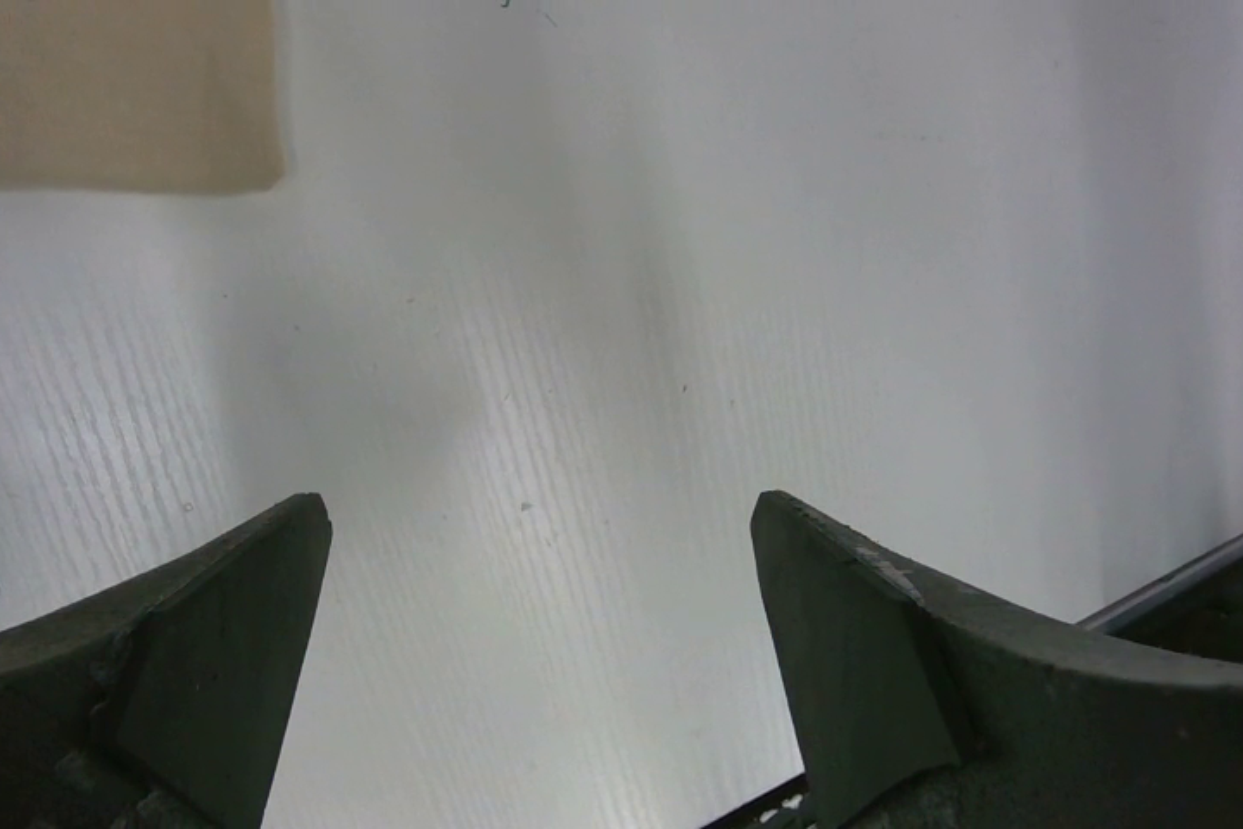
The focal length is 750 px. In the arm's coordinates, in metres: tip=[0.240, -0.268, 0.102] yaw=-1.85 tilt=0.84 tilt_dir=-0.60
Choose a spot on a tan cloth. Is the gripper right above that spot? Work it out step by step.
Tan cloth: pixel (30, 87)
Going straight down, the gripper lands at: (443, 450)
Error right in the picture: about -0.101 m
Error up in the picture: about 0.094 m
Picture right, in the arm's axes = (cos(yaw), sin(yaw)) = (cos(-1.85), sin(-1.85)) = (-0.276, -0.961)
Picture up, in the arm's axes = (-sin(yaw), cos(yaw)) = (0.961, -0.276)
Move = error right * picture right + error up * picture up = -0.101 * (-0.276, -0.961) + 0.094 * (0.961, -0.276) = (0.118, 0.071) m
Target = tip + move = (0.240, -0.268) + (0.118, 0.071) = (0.358, -0.197) m
Length of the move = sqrt(0.118^2 + 0.071^2) = 0.138 m
Lined up (within 0.02 m)? 0.138 >= 0.02, so no
